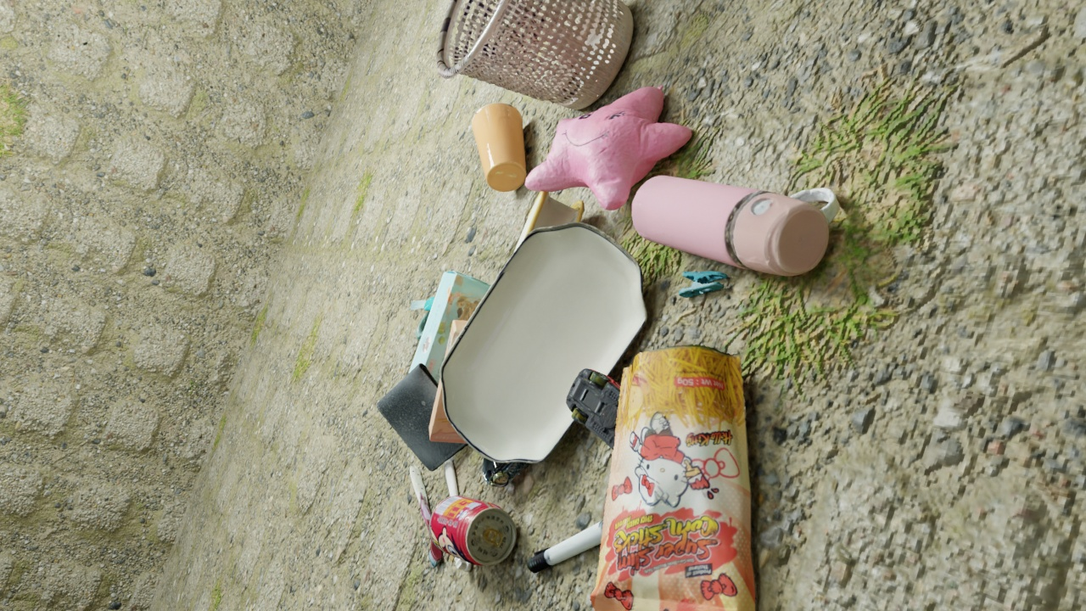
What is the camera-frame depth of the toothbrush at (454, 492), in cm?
96.4
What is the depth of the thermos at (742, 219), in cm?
66.7
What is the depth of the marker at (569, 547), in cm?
74.1
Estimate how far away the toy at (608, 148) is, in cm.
86.1
